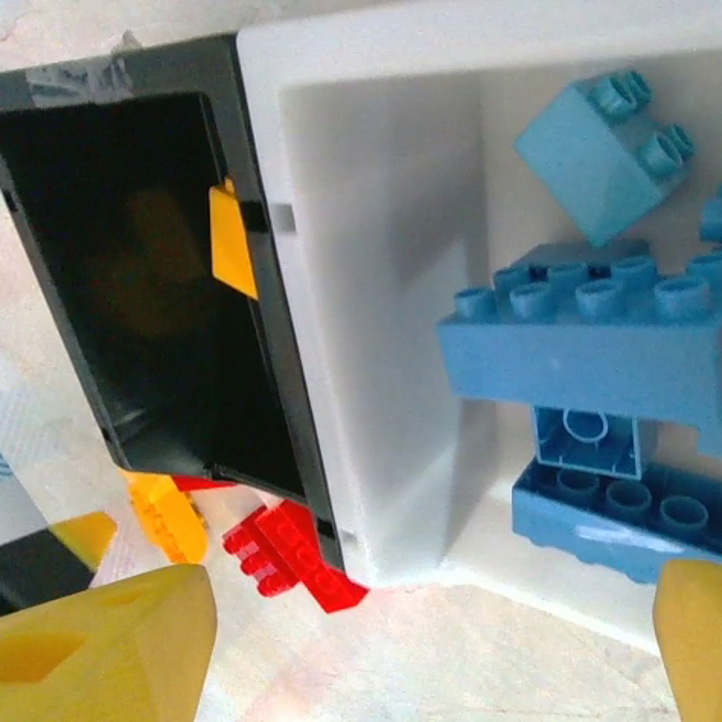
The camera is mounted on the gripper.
<question>Lining up with the blue brick near [610, 163] — what's the left/right and up/down move for the gripper in m? Roughly is fine.</question>
<answer>right 0.04 m, then up 0.06 m</answer>
<question>how far in front of the tool tip is the blue brick near [610, 163], along the approach
In m, please. Roughly is fine.</question>
<answer>0.07 m</answer>
